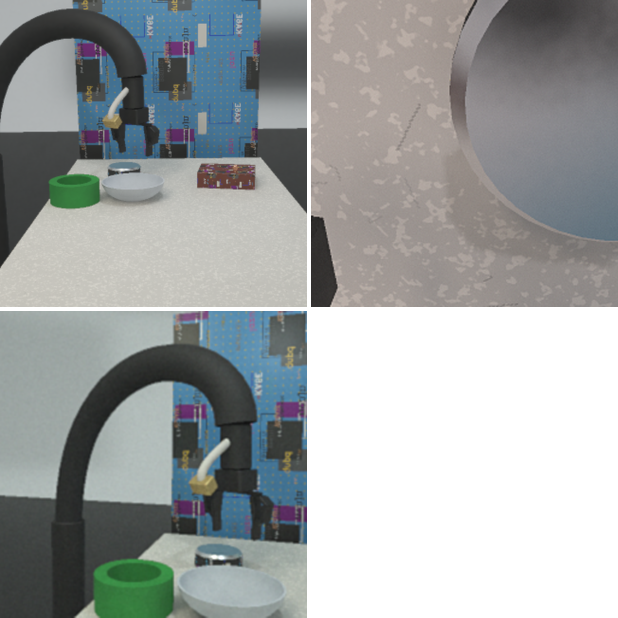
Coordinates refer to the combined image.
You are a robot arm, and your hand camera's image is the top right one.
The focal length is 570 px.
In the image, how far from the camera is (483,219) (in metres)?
0.192

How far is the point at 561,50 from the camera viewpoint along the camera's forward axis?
4.69 inches

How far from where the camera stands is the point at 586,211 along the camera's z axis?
142 mm

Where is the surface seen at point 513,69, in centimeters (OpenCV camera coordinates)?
(1.1, -1.8, 12.3)

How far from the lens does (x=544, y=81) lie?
0.123 meters

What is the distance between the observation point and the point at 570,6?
0.114 meters

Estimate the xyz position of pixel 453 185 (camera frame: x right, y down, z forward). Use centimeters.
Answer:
(-0.3, 1.1, 18.6)

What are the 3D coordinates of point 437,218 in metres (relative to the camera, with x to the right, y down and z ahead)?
(-0.009, 0.022, 0.194)

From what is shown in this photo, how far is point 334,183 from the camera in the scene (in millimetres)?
190

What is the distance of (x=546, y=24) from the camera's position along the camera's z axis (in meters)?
0.116

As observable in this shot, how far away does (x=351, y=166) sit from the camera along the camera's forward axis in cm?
18.6

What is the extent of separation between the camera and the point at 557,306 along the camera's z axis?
0.696 feet
